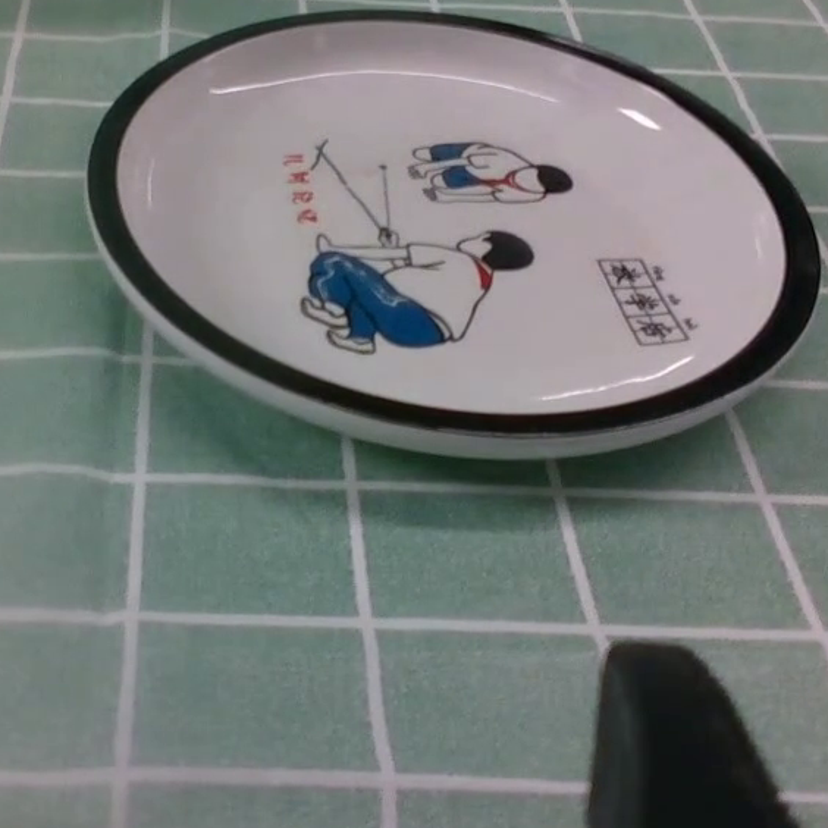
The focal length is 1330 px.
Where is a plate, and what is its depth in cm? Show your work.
Location: (448, 229)
Opposite edges: (89, 183), (817, 287)
Size in the image = √((817 - 89)² + (287 - 183)²) = 735 px
Actual size ≈ 18.8 cm
Distance from the camera = focal length · actual size / size in the image = 1330 · 18.8 / 735 = 34.0 cm
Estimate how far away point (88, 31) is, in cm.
44.5
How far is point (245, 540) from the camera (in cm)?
29.0
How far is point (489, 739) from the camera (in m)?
0.260
